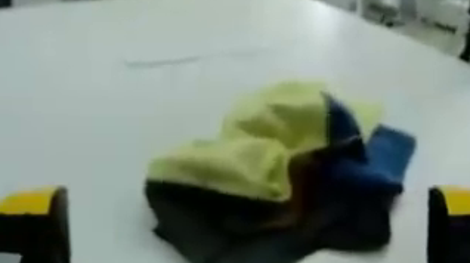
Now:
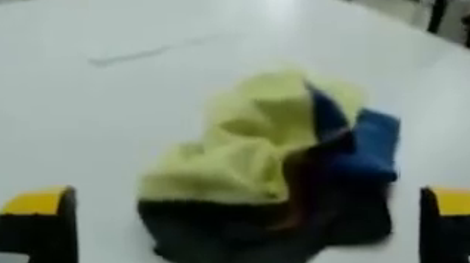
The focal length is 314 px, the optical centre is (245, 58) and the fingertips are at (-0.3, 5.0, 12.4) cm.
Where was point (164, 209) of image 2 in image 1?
[169, 192]
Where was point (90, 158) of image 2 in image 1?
[108, 156]
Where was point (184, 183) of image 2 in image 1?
[190, 170]
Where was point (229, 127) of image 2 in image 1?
[244, 126]
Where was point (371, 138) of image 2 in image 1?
[383, 151]
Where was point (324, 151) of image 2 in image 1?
[332, 156]
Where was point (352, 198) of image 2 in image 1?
[353, 206]
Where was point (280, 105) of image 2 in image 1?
[295, 112]
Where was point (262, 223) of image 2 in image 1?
[258, 220]
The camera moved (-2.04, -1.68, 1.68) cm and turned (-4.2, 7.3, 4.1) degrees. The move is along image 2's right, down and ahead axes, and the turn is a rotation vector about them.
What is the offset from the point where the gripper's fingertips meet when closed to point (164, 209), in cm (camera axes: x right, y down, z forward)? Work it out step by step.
In image 1: (169, 192)
Lens distortion: too large to triangulate
Depth ≈ 19.9 cm
Right of the camera ≈ -5.7 cm
Down from the camera ≈ 10.7 cm
Offset = (right, down, depth) − fingertips = (-5.7, 10.7, 19.9) − (-0.3, 5.0, 12.4) = (-5.4, 5.7, 7.5) cm
Between the fingers? no
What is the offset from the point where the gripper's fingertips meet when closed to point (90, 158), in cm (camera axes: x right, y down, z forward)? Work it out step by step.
In image 1: (108, 156)
Lens distortion: too large to triangulate
Depth ≈ 27.6 cm
Right of the camera ≈ -15.4 cm
Down from the camera ≈ 10.0 cm
Offset = (right, down, depth) − fingertips = (-15.4, 10.0, 27.6) − (-0.3, 5.0, 12.4) = (-15.1, 5.0, 15.2) cm
Between the fingers? no
